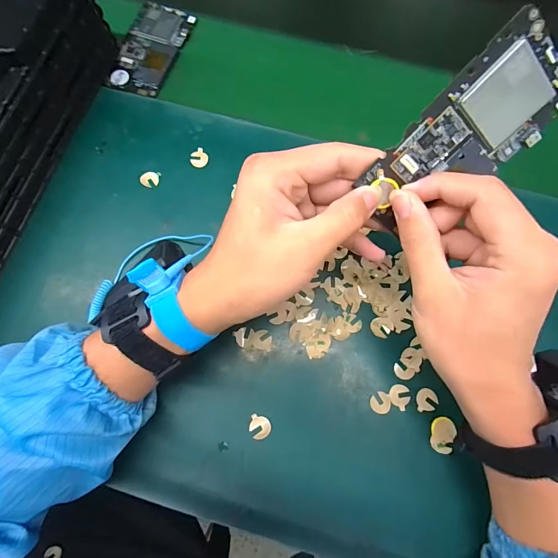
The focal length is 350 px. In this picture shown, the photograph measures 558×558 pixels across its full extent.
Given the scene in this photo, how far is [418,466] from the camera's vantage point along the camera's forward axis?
0.28 metres

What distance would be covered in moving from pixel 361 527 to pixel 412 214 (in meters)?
0.24

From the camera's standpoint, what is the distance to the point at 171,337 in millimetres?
225

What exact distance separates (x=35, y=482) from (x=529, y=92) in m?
0.38

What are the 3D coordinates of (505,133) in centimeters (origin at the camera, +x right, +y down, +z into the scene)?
(13.5, -8.7, 20.4)

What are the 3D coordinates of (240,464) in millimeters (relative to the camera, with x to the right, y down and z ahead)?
(-31, 151, 283)

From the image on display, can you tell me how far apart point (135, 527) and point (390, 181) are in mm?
498

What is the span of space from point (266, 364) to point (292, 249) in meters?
0.14

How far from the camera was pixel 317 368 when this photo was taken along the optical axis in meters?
0.30

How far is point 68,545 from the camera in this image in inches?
15.77

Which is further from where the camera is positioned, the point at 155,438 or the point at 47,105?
the point at 47,105

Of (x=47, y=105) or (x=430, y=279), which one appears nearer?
(x=430, y=279)

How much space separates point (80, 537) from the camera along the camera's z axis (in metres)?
0.41

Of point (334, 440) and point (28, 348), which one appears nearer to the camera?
point (28, 348)

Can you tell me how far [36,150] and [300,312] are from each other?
29.3 cm

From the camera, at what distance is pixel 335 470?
11.02 inches

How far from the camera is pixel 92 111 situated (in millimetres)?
370

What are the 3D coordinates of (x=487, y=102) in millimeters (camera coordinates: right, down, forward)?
(117, -99, 192)

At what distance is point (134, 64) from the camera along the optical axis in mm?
398

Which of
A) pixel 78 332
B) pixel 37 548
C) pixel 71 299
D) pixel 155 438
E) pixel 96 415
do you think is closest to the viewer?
pixel 96 415

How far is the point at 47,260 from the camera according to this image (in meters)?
0.33

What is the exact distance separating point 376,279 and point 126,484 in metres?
0.27

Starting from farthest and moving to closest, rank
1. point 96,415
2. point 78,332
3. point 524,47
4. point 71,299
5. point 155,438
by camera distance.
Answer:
1. point 71,299
2. point 155,438
3. point 78,332
4. point 96,415
5. point 524,47
